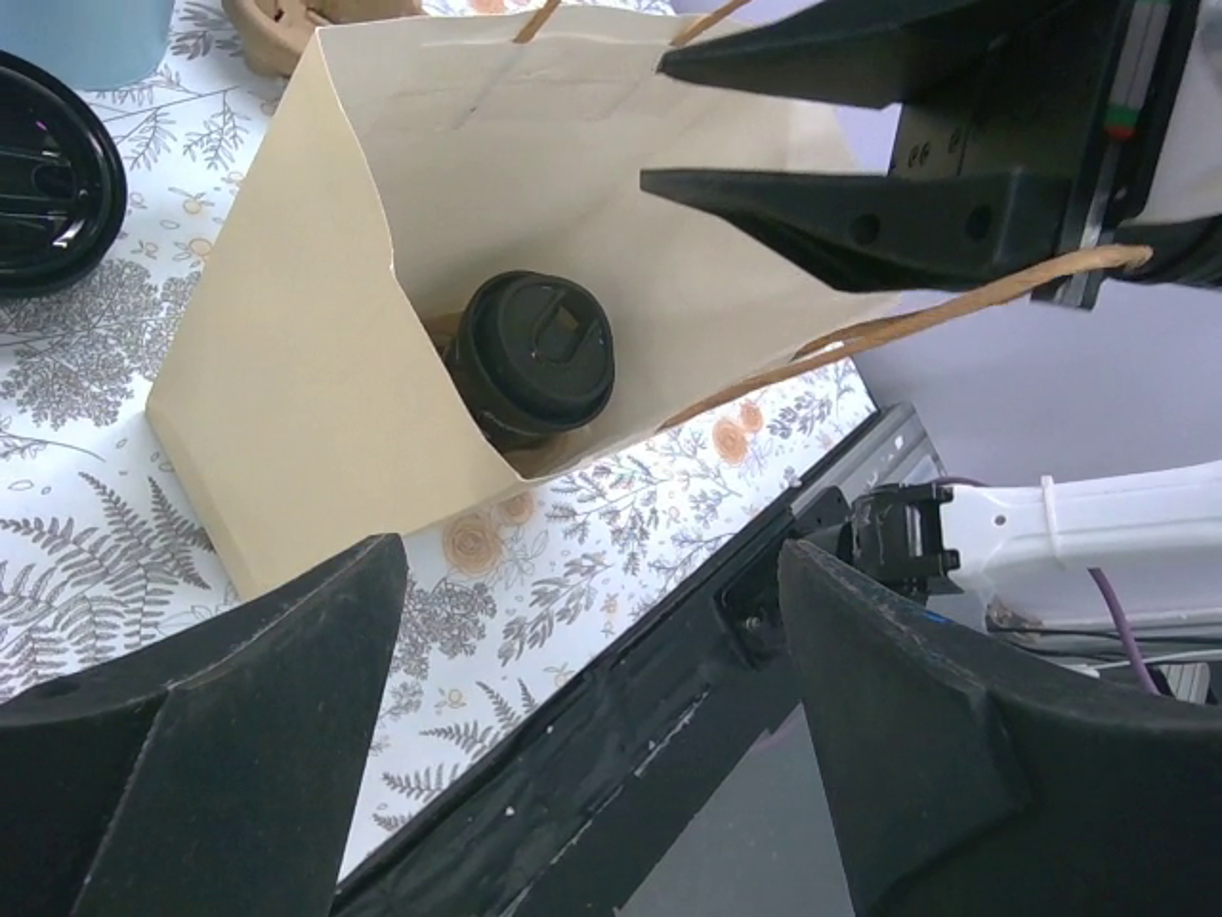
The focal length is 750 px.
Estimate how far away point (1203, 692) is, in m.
1.012
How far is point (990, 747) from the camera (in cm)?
7.1
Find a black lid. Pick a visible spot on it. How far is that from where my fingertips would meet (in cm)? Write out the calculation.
Where the fingertips would meet: at (589, 556), depth ≈ 14.9 cm
Black lid: at (62, 167), depth ≈ 30.5 cm
Forward = object depth − fingertip depth = 30.5 − 14.9 = 15.6 cm
Right of the fingertips ≈ -21.9 cm
Down from the fingertips ≈ -14.1 cm
Total distance = √(forward² + right² + down²) = √(15.6² + (-21.9)² + (-14.1)²) = 30.4 cm
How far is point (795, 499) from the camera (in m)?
0.659
